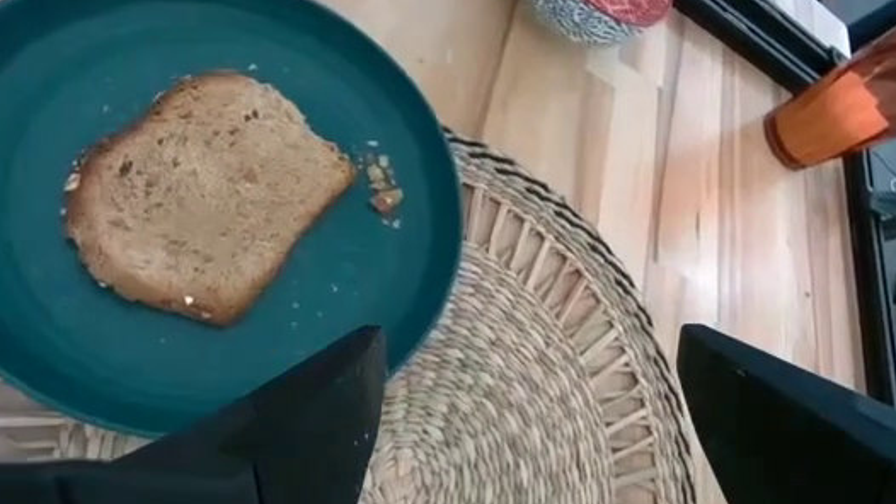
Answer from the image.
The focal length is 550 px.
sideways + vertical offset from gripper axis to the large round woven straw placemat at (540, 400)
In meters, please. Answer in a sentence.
To line the gripper up with the large round woven straw placemat at (540, 400) in its own frame, it should move 0.017 m to the right and 0.122 m down.
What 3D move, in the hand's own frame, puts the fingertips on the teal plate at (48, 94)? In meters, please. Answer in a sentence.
Measured from the fingertips in the gripper's own frame, the teal plate at (48, 94) lies 0.175 m to the left, 0.039 m up and 0.117 m forward.
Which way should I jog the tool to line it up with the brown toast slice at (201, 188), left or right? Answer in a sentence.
Compared with the jaws, the brown toast slice at (201, 188) is off to the left.
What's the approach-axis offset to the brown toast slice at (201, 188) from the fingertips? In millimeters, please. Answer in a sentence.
In the pointing direction, the distance still to close between the jaws and the brown toast slice at (201, 188) is 122 mm.
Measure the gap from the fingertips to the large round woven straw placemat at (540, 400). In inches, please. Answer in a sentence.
The straight-line distance between the gripper tips and the large round woven straw placemat at (540, 400) is 7.7 in.
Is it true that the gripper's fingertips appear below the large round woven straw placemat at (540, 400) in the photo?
Nope.
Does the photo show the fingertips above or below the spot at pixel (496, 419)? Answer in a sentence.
The fingertips appear above the spot at pixel (496, 419) in the photo.
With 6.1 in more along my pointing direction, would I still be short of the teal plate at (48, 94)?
nope
